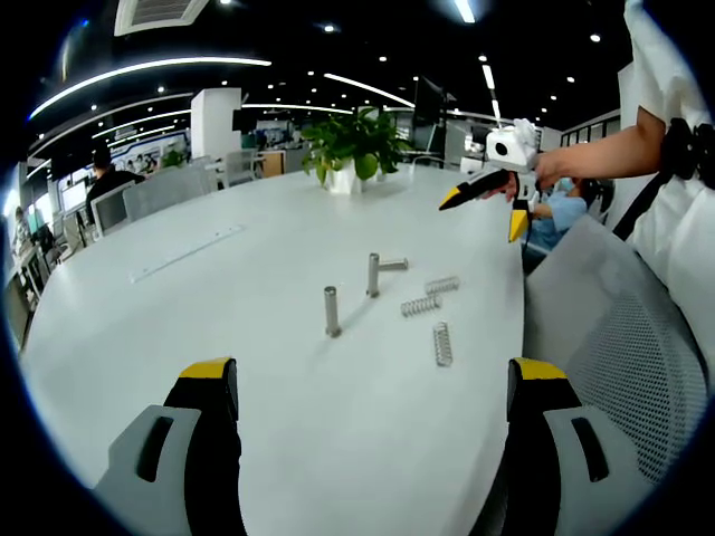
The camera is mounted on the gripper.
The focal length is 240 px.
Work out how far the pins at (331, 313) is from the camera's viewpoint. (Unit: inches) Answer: 8.8 in.
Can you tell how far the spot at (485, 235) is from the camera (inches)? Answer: 20.5 in.
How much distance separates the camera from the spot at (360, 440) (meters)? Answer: 0.142 m.
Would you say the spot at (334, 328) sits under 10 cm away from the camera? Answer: No.
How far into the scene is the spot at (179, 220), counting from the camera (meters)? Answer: 0.557 m.
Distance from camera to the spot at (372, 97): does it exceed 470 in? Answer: No.
